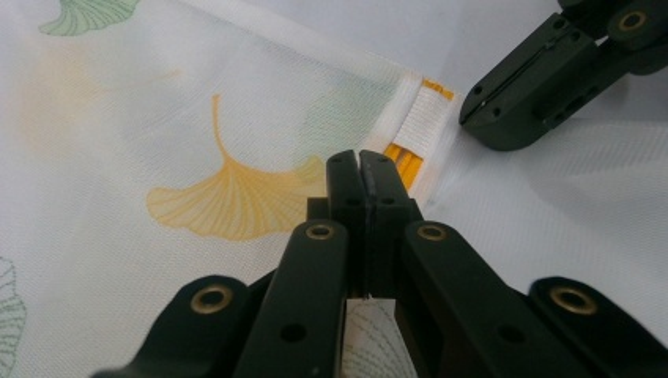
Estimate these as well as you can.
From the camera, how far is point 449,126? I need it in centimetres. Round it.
13 centimetres.
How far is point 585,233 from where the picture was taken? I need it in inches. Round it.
4 inches.
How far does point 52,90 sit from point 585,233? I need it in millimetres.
200 millimetres.
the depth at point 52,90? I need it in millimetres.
131 millimetres.
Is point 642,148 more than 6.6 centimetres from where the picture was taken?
Yep.
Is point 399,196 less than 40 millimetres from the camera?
Nope.
